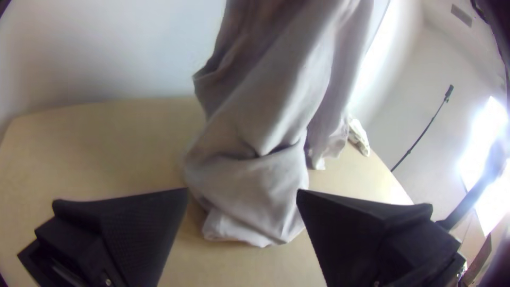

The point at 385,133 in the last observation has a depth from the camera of 56 in.
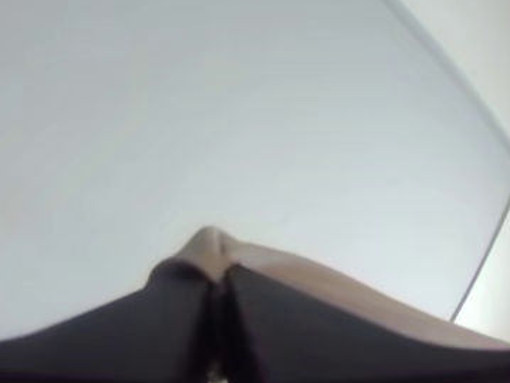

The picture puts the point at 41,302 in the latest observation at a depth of 31 in.
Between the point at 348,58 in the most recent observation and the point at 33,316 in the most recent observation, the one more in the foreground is the point at 33,316 in the most recent observation.
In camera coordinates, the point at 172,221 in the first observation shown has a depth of 3 in.
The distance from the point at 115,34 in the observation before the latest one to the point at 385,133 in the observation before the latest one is 82 in.
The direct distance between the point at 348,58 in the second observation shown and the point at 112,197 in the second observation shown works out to 22 in.
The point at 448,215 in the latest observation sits 46 in from the camera.
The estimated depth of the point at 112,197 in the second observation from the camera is 32 in.
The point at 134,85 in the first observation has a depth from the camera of 18 in.
